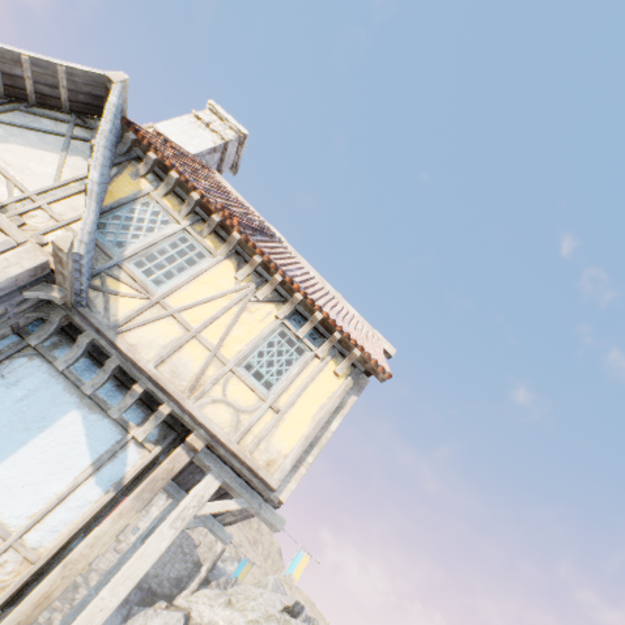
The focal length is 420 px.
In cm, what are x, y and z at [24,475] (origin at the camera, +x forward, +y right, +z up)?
(564, -369, -213)

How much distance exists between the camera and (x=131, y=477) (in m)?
6.08

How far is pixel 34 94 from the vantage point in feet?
24.8

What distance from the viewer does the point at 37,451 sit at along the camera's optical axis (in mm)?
5824

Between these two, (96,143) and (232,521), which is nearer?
(96,143)

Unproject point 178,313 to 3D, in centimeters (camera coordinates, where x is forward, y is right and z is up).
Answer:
(710, -216, -4)

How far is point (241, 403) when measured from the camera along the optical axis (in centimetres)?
678

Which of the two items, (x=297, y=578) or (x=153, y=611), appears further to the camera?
(x=153, y=611)

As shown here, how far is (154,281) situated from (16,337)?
2.03 metres

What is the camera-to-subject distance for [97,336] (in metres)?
6.46

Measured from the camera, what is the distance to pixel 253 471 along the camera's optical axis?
20.7ft

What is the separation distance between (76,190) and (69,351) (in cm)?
254

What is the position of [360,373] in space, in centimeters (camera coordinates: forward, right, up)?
(813, 96, -123)

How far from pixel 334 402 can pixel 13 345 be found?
491cm

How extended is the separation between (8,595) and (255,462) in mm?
3136

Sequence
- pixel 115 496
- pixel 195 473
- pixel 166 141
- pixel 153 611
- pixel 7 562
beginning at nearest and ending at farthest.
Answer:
pixel 7 562, pixel 115 496, pixel 195 473, pixel 166 141, pixel 153 611

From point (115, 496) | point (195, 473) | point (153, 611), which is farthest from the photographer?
point (153, 611)

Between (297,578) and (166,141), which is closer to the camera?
(297,578)

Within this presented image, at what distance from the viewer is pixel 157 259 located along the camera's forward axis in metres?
7.43

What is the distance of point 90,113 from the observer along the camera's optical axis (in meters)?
8.03

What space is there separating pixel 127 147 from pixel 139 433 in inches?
202

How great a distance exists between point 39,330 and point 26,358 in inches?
17.4

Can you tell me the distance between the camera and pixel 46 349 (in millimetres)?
6490
